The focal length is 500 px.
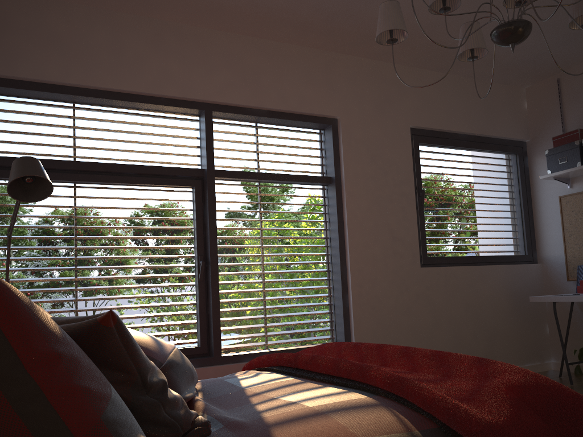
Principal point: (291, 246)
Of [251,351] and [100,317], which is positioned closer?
[100,317]

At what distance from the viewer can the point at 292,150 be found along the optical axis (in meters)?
4.20

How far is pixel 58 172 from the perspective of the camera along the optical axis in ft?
11.1

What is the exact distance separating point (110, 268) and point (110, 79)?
130cm

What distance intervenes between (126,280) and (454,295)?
2851 millimetres

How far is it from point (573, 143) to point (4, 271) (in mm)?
4670

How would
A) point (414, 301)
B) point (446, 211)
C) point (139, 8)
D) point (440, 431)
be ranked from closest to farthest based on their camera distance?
point (440, 431), point (139, 8), point (414, 301), point (446, 211)

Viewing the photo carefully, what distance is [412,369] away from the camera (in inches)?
77.1

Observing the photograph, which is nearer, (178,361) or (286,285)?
(178,361)

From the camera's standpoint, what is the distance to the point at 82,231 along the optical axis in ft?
11.2

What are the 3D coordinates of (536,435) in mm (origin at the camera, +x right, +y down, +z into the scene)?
(652, 502, 1341)

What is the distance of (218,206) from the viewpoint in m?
3.87

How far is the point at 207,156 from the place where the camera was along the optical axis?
374 cm

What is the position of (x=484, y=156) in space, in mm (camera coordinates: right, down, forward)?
(1926, -900, 5039)

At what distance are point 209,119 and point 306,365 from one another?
2301 mm

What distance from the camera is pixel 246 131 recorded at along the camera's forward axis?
4.04 m

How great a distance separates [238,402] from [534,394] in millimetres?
973

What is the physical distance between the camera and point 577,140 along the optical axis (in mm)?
4484

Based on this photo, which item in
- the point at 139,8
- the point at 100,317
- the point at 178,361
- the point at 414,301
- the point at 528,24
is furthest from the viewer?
the point at 414,301

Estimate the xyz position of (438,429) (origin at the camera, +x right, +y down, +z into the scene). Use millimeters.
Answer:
(407, 507, 1395)

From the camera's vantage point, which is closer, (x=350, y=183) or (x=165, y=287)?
(x=165, y=287)

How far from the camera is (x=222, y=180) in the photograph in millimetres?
3902

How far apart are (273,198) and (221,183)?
17.7 inches
